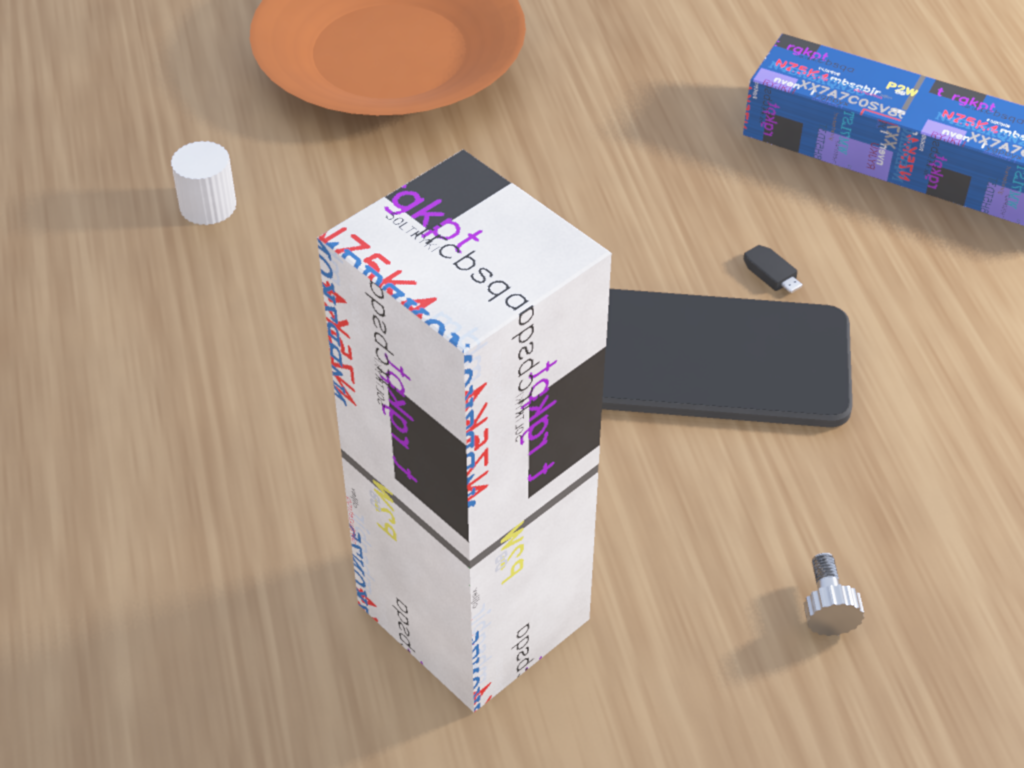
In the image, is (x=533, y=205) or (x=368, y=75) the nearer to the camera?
(x=533, y=205)

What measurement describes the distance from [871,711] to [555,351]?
0.757ft

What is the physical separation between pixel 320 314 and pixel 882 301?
0.281 m

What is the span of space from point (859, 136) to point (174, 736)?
1.551 feet

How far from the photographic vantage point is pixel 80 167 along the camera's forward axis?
0.936 m

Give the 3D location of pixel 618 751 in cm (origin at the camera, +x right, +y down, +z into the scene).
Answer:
(4.3, 14.8, 69.8)

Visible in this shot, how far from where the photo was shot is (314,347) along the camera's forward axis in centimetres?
84.7

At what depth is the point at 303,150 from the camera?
946mm

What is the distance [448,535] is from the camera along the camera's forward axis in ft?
2.080

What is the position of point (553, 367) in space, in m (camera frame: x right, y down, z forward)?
(0.014, -0.006, 0.596)

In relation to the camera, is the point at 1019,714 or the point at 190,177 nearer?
the point at 1019,714

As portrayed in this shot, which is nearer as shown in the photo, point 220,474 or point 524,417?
point 524,417

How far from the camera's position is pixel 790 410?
809mm

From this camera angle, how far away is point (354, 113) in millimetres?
936

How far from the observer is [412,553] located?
669 mm

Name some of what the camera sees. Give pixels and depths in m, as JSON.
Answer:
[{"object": "plug", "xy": [772, 268], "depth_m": 0.875}, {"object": "box", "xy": [468, 418], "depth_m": 0.574}]

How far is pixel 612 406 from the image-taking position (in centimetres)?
81.6

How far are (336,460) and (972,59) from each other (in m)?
0.458
